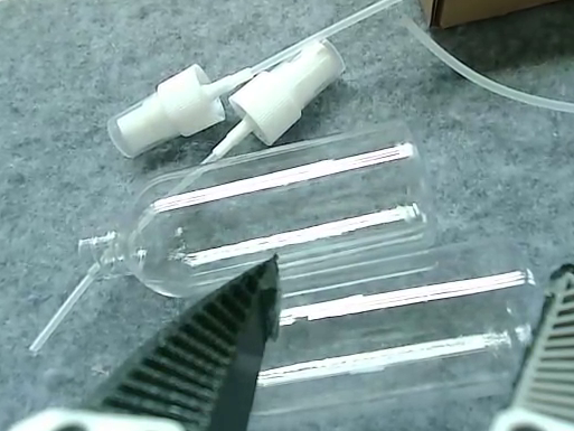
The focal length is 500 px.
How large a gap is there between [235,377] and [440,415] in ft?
0.291

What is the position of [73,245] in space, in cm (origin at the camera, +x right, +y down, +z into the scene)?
(-8.2, 1.1, 19.5)

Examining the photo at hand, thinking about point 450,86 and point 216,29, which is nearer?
point 450,86

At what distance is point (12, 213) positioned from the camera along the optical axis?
0.669ft

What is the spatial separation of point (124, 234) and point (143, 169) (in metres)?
0.027

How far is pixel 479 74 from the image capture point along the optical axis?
0.186 metres

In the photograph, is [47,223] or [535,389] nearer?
[535,389]

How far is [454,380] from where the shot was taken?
16.0cm

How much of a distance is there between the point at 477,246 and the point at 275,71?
9.3 centimetres

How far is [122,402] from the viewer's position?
83 mm

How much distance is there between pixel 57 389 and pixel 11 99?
0.409 ft

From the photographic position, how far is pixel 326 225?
0.591ft

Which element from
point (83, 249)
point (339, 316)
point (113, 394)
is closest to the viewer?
point (113, 394)

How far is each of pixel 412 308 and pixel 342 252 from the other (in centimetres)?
2.9

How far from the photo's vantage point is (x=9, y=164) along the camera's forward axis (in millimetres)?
211

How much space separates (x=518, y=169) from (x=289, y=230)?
82mm

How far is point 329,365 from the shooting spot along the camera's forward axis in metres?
0.167

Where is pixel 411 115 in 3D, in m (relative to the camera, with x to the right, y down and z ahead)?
(0.046, -0.037, 0.186)

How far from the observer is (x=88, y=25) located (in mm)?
225

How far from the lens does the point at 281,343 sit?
172 millimetres

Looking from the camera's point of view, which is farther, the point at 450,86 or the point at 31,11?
the point at 31,11

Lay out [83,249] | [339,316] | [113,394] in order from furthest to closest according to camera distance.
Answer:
[83,249] → [339,316] → [113,394]

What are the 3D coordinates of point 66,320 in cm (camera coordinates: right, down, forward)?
(-8.0, 3.8, 18.7)
